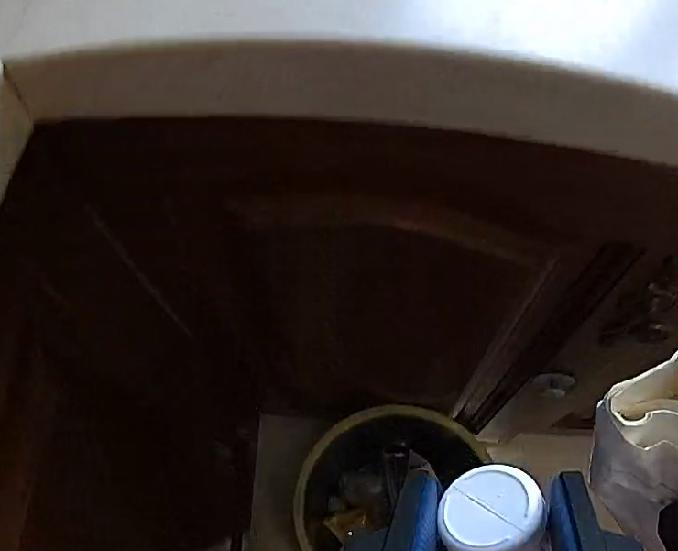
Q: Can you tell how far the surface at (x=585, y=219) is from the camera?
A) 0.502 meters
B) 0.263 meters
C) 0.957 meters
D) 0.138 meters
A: B
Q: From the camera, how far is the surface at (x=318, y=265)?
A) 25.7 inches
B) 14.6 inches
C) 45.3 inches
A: B
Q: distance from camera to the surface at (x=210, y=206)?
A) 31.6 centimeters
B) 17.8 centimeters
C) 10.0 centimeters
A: A
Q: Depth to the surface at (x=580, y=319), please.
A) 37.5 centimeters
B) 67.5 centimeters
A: A
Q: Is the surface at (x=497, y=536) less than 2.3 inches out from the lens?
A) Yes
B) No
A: B
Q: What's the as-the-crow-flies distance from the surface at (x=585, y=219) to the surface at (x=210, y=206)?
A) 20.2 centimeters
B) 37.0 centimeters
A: A
